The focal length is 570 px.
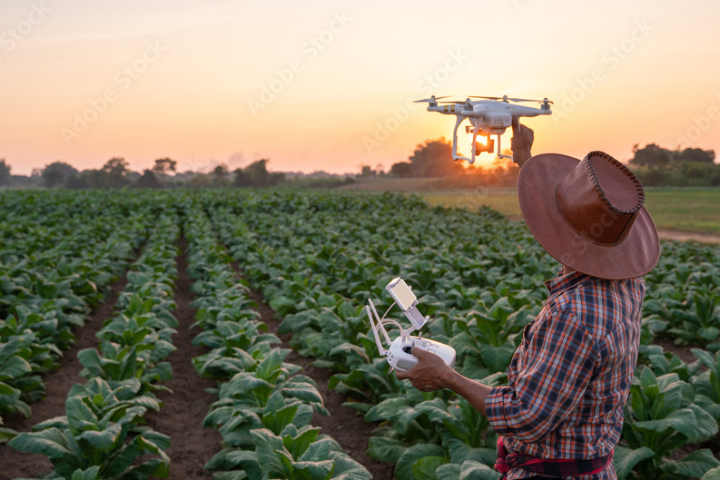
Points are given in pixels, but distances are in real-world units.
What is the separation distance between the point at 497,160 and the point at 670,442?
9.24 feet

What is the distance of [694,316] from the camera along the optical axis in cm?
784

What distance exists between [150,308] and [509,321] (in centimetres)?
436

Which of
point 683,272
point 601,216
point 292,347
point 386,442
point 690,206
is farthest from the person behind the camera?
point 690,206

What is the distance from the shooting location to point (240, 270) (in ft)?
44.3

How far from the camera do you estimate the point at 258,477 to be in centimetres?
356

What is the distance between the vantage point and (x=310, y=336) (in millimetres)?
6389

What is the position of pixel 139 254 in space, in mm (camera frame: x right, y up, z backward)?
(-6003, -398, -15282)

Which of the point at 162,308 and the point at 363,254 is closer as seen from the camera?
the point at 162,308

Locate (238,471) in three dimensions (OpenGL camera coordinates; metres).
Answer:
(-0.83, -1.57, -3.81)

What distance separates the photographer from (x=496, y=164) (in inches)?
100

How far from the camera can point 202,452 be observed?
464 cm

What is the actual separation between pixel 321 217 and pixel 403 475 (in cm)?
1952

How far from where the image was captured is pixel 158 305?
7347 millimetres

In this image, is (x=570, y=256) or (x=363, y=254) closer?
(x=570, y=256)

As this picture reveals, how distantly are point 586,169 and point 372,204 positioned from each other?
27.5m

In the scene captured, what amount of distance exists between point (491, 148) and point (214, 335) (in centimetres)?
513

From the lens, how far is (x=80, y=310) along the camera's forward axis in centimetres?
854

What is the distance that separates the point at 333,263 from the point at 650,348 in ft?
21.0

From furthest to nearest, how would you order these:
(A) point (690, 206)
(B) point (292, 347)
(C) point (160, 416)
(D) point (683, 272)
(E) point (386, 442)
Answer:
(A) point (690, 206), (D) point (683, 272), (B) point (292, 347), (C) point (160, 416), (E) point (386, 442)

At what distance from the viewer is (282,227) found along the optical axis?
1814cm

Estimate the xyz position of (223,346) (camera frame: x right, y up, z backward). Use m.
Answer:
(-1.47, -1.15, -6.07)

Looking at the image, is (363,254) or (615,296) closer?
(615,296)
